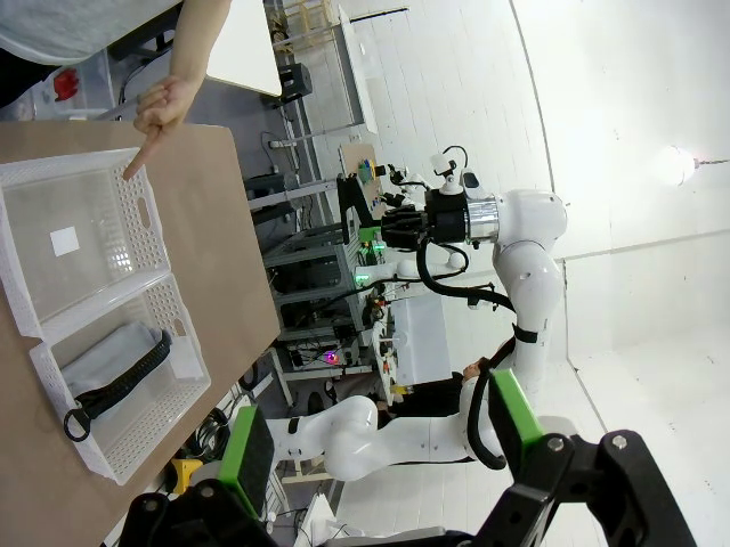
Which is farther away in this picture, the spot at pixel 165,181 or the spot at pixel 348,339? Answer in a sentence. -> Comparing how far the spot at pixel 165,181 and the spot at pixel 348,339 are from the camera, the farther is the spot at pixel 348,339.
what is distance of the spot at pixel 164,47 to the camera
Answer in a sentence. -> The spot at pixel 164,47 lies at roughly 1.70 meters from the camera.
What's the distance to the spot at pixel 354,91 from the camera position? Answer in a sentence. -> In camera coordinates, the spot at pixel 354,91 has a depth of 2.78 meters.
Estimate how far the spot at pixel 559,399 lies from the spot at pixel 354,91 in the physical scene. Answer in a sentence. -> The segment joining the spot at pixel 354,91 and the spot at pixel 559,399 has a length of 3.02 meters.
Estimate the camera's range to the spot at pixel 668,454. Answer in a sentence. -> The z-distance from the camera to the spot at pixel 668,454 is 2.17 meters.
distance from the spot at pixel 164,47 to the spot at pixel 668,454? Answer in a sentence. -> Between the spot at pixel 164,47 and the spot at pixel 668,454, the distance is 4.04 meters.
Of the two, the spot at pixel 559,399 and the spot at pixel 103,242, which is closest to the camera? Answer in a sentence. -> Between the spot at pixel 559,399 and the spot at pixel 103,242, the lens is nearest to the spot at pixel 103,242.
